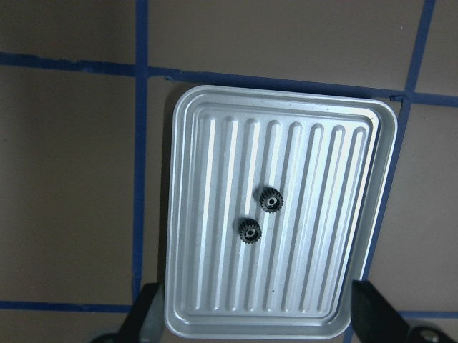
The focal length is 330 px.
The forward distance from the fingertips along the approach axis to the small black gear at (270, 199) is 6.1 in.
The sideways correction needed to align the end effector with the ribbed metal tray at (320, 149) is 2.8 in to the right.
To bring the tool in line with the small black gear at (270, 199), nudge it right.
